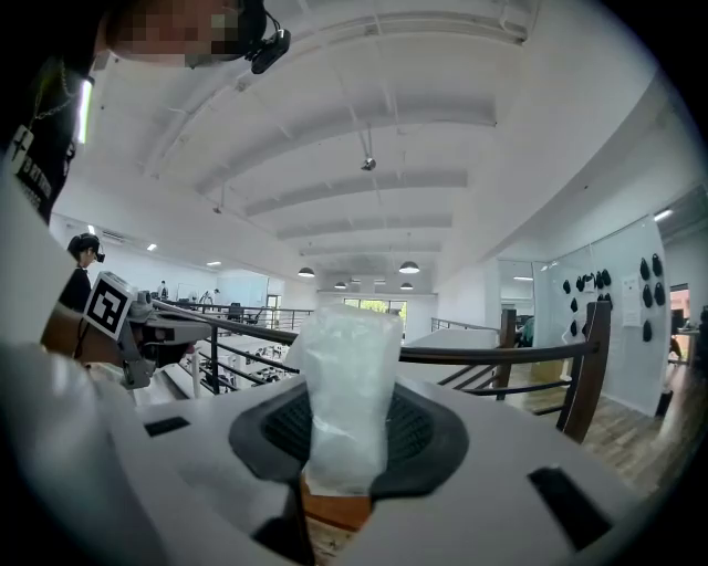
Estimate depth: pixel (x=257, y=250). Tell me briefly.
The image puts pixel (x=257, y=250) at a depth of 4.76 meters.
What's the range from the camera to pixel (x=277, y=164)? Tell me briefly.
Pixel (x=277, y=164) sits 2.53 meters from the camera.
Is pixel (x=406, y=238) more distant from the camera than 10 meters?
No.
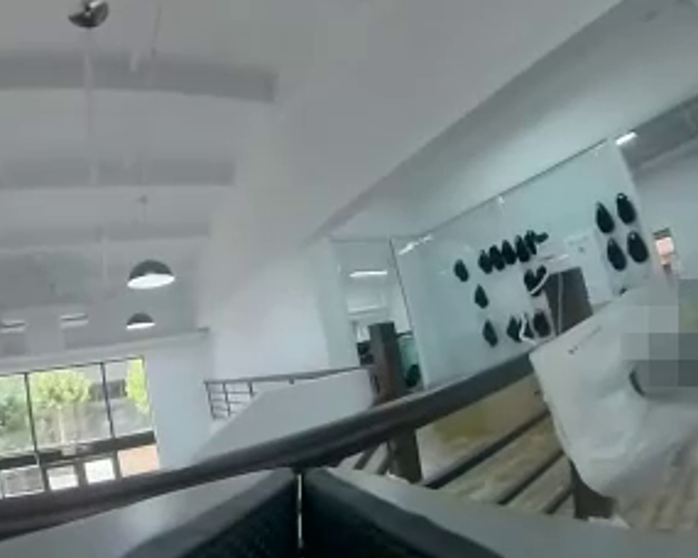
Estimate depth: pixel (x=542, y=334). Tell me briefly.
The image puts pixel (x=542, y=334) at a depth of 3.44 meters.
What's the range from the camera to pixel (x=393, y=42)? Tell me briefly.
Pixel (x=393, y=42) sits 2.11 meters from the camera.
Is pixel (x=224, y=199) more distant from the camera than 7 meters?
No.
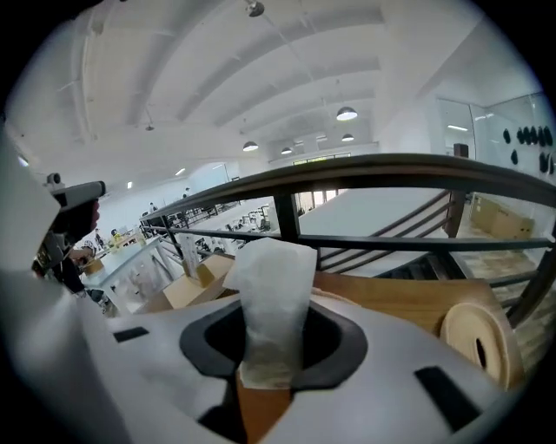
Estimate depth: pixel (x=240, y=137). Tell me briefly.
The image puts pixel (x=240, y=137) at a depth of 4.77 meters.
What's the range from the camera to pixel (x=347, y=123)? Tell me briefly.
Pixel (x=347, y=123) sits 4.30 meters from the camera.
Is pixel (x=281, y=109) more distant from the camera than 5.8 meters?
No.
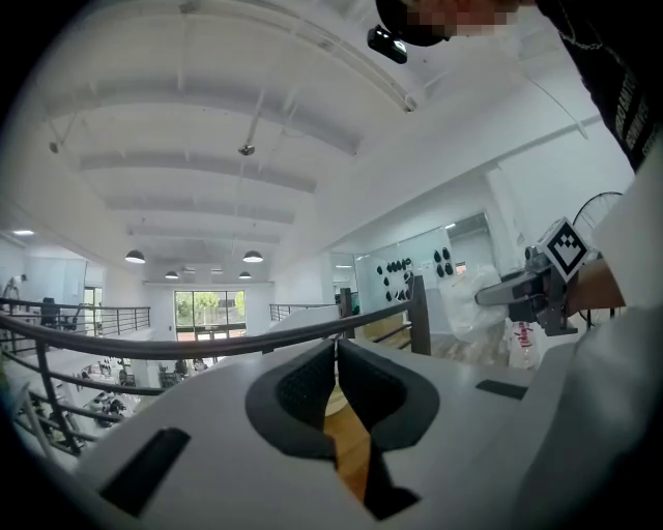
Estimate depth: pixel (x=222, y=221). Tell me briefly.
The image puts pixel (x=222, y=221) at a depth of 3.95 meters.
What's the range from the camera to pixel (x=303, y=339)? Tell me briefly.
Pixel (x=303, y=339) sits 0.79 meters from the camera.
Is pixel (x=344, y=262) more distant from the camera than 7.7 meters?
No.
